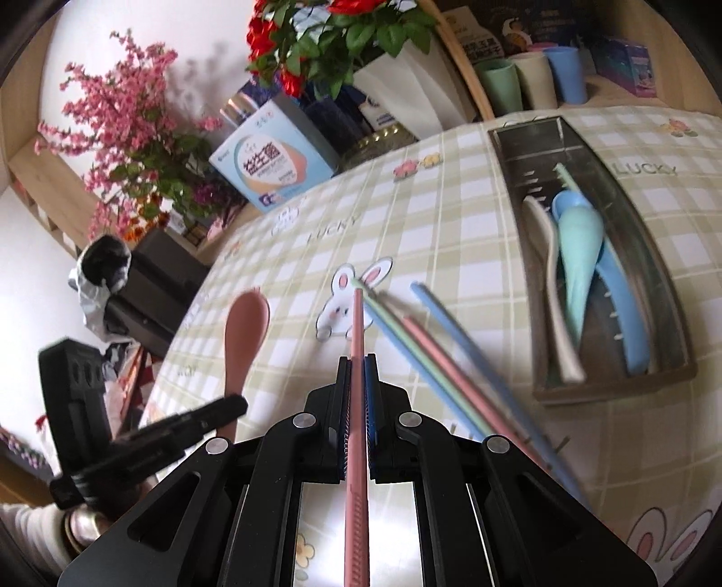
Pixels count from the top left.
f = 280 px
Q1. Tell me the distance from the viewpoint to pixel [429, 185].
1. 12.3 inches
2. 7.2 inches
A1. 1.

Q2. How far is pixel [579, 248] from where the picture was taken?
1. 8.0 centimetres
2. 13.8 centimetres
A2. 2.

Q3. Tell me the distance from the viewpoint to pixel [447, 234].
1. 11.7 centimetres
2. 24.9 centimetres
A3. 2.

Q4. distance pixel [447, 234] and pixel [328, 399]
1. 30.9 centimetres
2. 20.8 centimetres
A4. 2.

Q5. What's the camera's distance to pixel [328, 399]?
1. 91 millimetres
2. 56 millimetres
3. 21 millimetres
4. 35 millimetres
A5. 1.

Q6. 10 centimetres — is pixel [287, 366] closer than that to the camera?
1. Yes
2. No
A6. 2.

